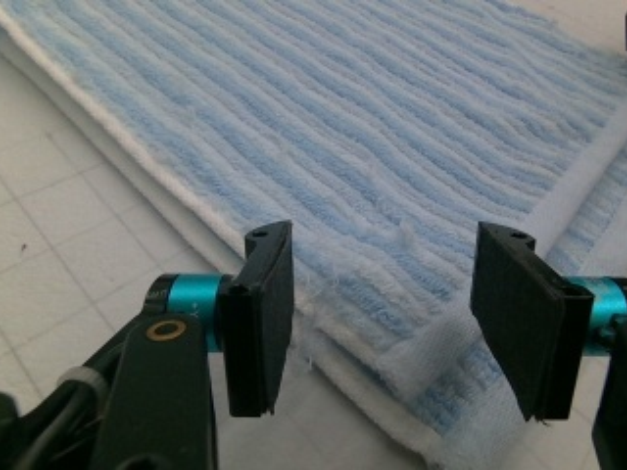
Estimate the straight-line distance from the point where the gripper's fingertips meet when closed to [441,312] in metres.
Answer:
0.021

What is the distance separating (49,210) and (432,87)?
0.170 metres

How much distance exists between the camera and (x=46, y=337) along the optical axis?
111 millimetres

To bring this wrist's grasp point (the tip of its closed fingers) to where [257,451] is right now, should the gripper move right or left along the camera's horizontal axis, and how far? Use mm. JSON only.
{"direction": "left", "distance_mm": 31}

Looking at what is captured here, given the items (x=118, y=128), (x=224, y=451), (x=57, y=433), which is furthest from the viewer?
(x=118, y=128)

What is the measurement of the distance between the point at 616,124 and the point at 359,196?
15.2cm

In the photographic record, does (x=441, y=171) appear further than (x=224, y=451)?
Yes

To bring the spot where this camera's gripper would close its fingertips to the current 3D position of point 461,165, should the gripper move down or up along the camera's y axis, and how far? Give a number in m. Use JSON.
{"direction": "up", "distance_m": 0.035}

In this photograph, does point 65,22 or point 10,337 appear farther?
point 65,22

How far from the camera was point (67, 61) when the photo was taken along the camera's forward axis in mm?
179

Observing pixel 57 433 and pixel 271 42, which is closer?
pixel 57 433

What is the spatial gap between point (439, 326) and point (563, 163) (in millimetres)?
122

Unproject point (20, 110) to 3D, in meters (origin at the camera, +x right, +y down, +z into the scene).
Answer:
(-0.106, -0.045, 0.161)

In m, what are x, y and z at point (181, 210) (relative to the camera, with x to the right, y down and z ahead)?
(-0.043, -0.008, 0.142)

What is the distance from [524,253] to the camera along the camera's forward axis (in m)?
0.082

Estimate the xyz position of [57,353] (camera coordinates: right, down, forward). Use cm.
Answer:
(-6.3, 2.9, 10.9)

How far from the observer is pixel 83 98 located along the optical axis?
16.8 cm

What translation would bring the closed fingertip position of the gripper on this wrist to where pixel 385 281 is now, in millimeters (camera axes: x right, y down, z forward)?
(4, 8, 17)

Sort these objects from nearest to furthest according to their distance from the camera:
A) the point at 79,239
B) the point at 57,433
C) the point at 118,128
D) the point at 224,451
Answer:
the point at 57,433, the point at 224,451, the point at 79,239, the point at 118,128

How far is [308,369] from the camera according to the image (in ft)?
0.375

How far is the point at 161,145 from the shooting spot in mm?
159

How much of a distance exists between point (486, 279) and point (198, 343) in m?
0.062

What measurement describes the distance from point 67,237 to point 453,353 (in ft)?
0.373

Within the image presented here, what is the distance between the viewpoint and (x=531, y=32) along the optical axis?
264 millimetres

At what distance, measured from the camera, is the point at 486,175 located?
0.556ft

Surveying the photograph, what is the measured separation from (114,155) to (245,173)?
4.6 centimetres

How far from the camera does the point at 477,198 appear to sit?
160mm
